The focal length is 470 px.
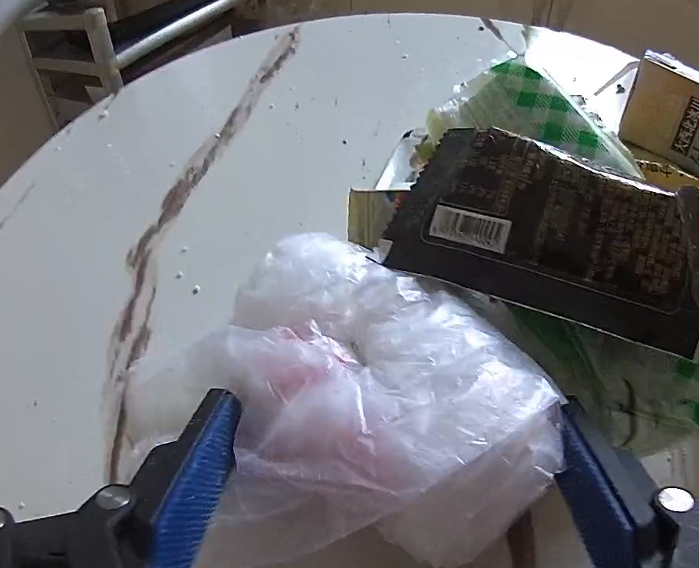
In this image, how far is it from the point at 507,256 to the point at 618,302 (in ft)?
0.10

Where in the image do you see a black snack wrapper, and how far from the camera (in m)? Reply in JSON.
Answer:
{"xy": [550, 232], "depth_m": 0.116}

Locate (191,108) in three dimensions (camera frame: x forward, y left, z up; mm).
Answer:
(247, 87, 95)

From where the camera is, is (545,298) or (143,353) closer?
(545,298)

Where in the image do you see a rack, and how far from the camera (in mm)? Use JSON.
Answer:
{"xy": [100, 45], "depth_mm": 551}

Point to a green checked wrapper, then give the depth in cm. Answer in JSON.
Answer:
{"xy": [533, 100], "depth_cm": 14.6}

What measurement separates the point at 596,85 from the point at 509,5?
0.57 meters

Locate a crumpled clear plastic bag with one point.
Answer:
(374, 378)

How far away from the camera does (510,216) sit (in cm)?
11.9

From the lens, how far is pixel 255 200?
0.19 m

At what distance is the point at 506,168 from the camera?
0.12 m

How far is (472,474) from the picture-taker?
0.287 feet

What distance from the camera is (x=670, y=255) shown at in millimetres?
107

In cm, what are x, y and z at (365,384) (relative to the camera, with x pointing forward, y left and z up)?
(10.0, -0.3, -2.1)

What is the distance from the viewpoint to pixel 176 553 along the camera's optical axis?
70 mm

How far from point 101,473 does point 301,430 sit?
0.07 m

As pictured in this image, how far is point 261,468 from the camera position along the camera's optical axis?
99mm

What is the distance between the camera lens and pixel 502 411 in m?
0.09

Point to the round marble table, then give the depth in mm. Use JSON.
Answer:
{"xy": [80, 240], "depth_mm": 185}

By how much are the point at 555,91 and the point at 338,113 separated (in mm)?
118

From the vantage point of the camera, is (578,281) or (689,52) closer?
(578,281)
